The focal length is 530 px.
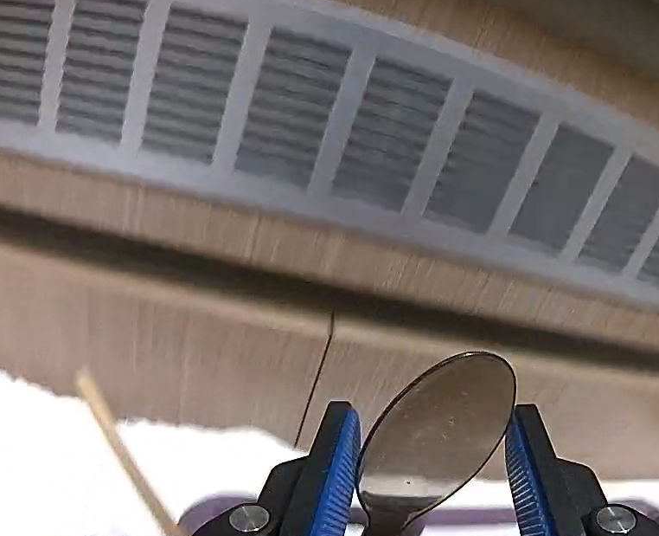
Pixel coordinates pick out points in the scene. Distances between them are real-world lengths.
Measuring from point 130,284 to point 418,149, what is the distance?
137 mm

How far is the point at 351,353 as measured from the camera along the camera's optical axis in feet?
0.808

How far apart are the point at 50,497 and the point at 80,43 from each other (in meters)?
0.196

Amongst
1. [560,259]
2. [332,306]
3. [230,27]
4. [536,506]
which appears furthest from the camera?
[332,306]

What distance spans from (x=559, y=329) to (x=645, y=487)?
0.618ft

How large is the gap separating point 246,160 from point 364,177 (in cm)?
4.4

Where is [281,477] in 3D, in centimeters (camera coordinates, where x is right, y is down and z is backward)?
(-1.0, 3.9, -9.4)

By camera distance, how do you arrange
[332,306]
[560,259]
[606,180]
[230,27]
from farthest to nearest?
1. [332,306]
2. [560,259]
3. [606,180]
4. [230,27]

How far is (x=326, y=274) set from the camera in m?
0.218

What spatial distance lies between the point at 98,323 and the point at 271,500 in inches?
7.00

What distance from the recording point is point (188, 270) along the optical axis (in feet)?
0.765

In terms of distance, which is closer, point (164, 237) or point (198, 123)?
point (198, 123)

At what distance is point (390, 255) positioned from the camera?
0.214 m

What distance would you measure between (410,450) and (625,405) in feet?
0.722

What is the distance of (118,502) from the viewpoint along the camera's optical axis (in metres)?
0.225

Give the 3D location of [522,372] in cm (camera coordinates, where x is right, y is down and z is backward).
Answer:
(9.8, 5.4, -25.6)

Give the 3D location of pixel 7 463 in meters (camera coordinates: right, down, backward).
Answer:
(-0.165, 0.093, -0.217)

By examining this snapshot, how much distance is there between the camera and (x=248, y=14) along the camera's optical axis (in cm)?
16.3

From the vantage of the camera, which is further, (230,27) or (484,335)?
(484,335)

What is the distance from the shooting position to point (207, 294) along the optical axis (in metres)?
0.234

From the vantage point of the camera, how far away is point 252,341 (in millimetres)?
241

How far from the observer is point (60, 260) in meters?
0.222

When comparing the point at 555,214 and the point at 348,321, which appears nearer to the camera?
the point at 555,214
